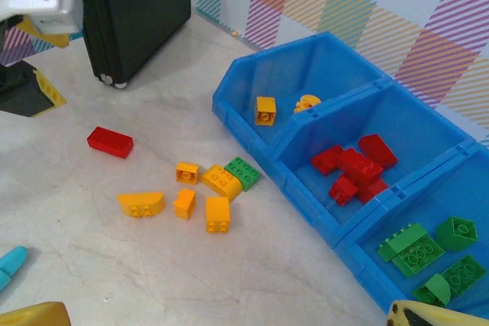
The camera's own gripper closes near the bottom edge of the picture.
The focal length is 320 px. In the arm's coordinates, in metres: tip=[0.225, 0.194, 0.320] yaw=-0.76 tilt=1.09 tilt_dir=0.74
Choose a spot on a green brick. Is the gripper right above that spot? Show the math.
Green brick: pixel (243, 172)
Spot straight below the gripper: below the picture
Gap right in the picture ≈ 0.062 m
Gap up in the picture ≈ 0.295 m
Picture right, in the arm's axes = (cos(yaw), sin(yaw)) = (cos(-0.76), sin(-0.76)) = (0.725, -0.689)
Picture up, in the arm's axes = (-sin(yaw), cos(yaw)) = (0.689, 0.725)
Move = gap right × picture right + gap up × picture up = 0.062 × (0.725, -0.689) + 0.295 × (0.689, 0.725) = (0.248, 0.171) m
Goal = tip + move = (0.225, 0.194) + (0.248, 0.171) = (0.473, 0.365) m
Length of the move = √(0.248² + 0.171²) = 0.301 m
Lined up (within 0.02 m)? 0.301 ≥ 0.02, so no
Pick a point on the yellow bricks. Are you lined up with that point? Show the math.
Yellow bricks: pixel (221, 182)
Spot straight below the gripper: below the picture
Gap right in the picture ≈ 0.027 m
Gap up in the picture ≈ 0.274 m
Picture right, in the arm's axes = (cos(yaw), sin(yaw)) = (cos(-0.76), sin(-0.76)) = (0.725, -0.689)
Picture up, in the arm's axes = (-sin(yaw), cos(yaw)) = (0.689, 0.725)
Move = gap right × picture right + gap up × picture up = 0.027 × (0.725, -0.689) + 0.274 × (0.689, 0.725) = (0.208, 0.180) m
Goal = tip + move = (0.225, 0.194) + (0.208, 0.180) = (0.433, 0.374) m
Length of the move = √(0.208² + 0.180²) = 0.275 m
Lined up (within 0.02 m)? 0.275 ≥ 0.02, so no
